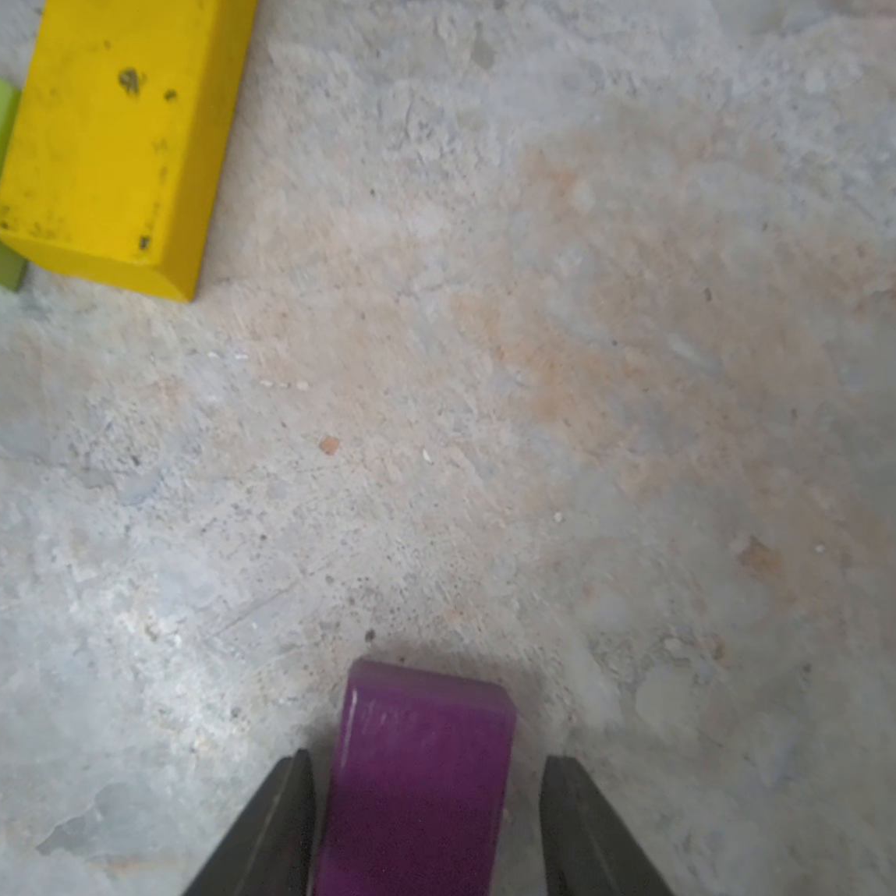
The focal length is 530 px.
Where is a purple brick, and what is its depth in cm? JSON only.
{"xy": [427, 729], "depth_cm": 8.4}
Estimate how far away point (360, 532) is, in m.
0.101
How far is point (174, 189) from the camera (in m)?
0.090
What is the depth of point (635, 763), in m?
0.101
